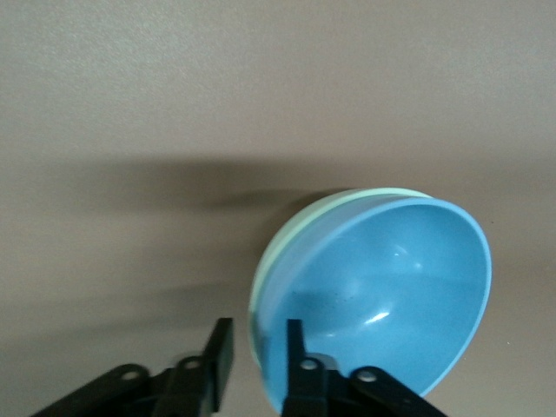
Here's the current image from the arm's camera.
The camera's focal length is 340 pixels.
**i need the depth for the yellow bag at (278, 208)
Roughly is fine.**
I can't see the yellow bag here.

